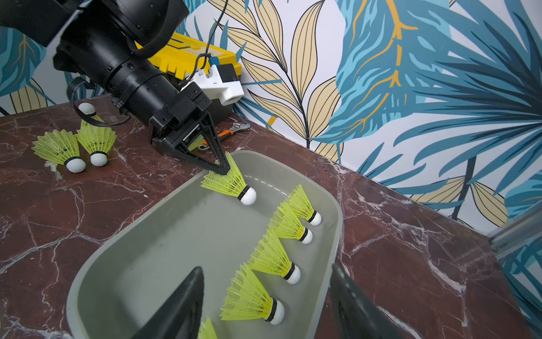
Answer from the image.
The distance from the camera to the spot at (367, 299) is 7.2 cm.
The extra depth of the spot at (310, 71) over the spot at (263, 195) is 11.7 cm.
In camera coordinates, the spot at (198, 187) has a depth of 35.0 cm.
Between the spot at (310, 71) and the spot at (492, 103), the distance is 39.7 cm.
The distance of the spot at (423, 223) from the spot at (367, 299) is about 52.9 cm.
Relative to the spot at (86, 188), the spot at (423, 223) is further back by 11.0 cm.
